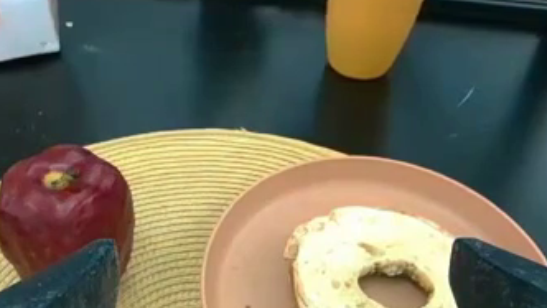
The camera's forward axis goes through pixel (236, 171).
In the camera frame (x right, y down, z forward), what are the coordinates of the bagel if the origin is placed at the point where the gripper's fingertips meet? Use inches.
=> (2.7, 2.0, 6.8)
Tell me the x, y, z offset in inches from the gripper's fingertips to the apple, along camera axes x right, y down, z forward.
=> (-3.4, -0.2, 4.9)
